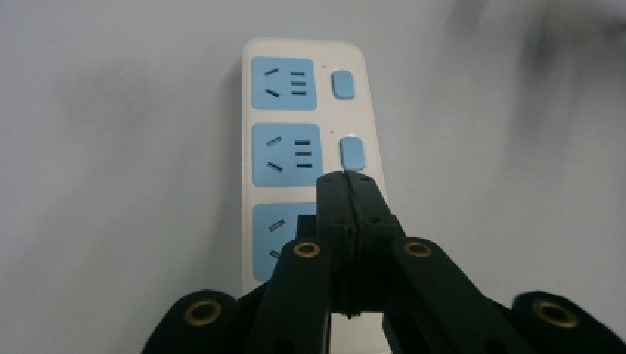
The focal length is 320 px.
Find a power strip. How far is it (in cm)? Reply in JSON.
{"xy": [309, 127], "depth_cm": 16.3}
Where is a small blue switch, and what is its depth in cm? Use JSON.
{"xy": [350, 143], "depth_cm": 16.2}
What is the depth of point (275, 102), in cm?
16.5
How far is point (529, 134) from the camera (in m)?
0.220
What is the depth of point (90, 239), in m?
0.158
